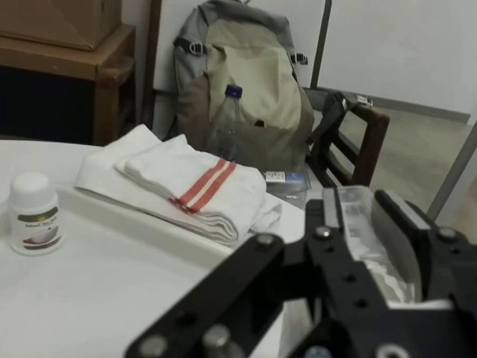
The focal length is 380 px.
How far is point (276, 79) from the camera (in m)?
0.849
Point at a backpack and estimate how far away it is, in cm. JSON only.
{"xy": [234, 43], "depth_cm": 88.6}
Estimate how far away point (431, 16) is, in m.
1.221
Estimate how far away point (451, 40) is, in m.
1.281
